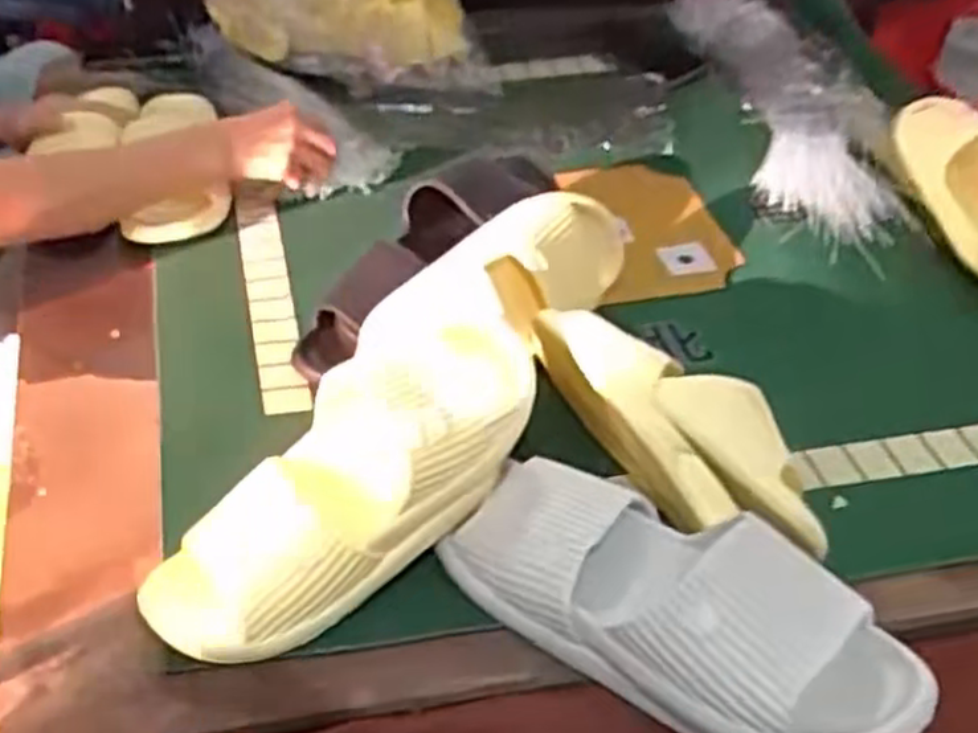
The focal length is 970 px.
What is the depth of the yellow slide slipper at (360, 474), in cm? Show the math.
Opposite edges: (508, 331), (205, 664)
Real size across the view: about 29.1 cm
Apparent size = sqrt((508 - 205)^2 + (664 - 331)^2) = 450 px
Depth = focal length * real size / apparent size = 970 * 29.1 / 450 = 62.7 cm
